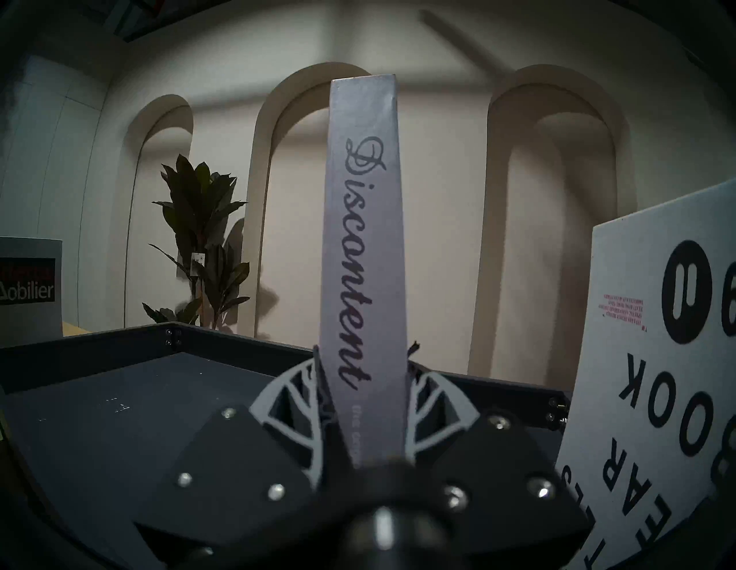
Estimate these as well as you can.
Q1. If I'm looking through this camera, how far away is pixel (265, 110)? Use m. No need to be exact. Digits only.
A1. 1.58

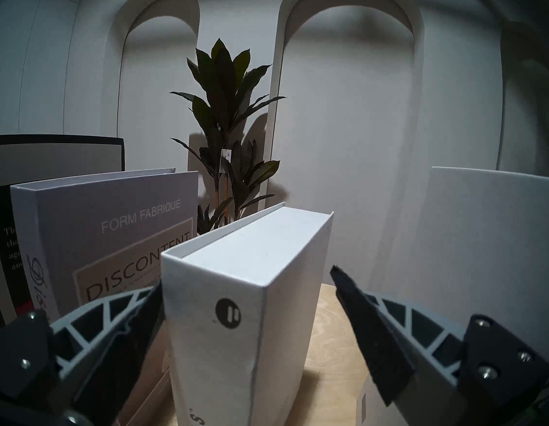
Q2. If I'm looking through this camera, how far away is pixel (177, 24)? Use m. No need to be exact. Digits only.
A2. 1.50

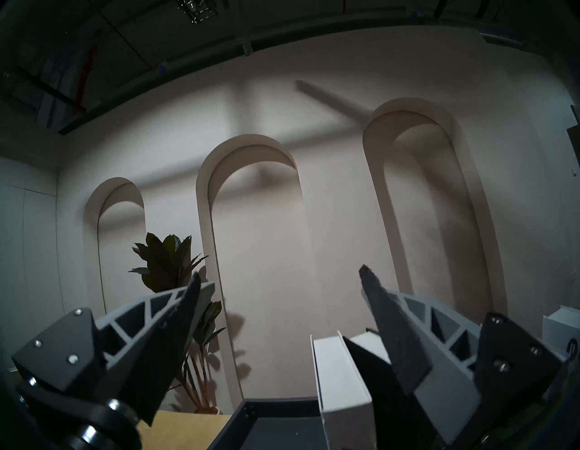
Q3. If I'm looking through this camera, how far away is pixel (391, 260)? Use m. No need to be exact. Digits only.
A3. 1.41

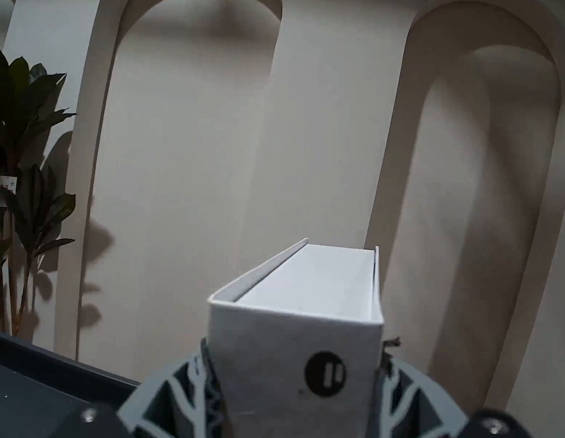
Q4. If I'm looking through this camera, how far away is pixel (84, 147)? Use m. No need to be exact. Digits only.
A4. 1.58

